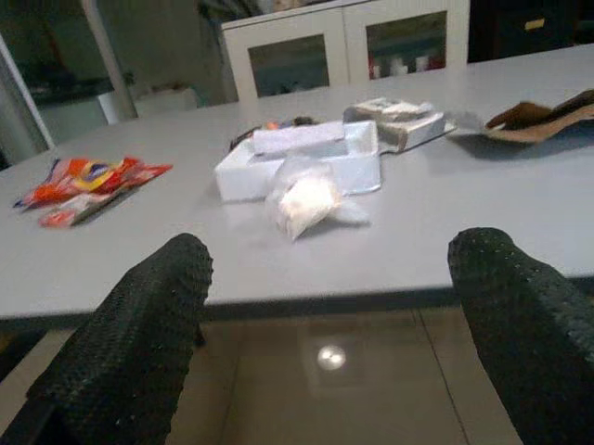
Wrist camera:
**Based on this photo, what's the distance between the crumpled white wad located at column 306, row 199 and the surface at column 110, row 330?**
21.2 cm

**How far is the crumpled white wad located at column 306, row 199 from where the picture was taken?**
26.8 cm

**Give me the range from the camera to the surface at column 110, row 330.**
6.1 cm

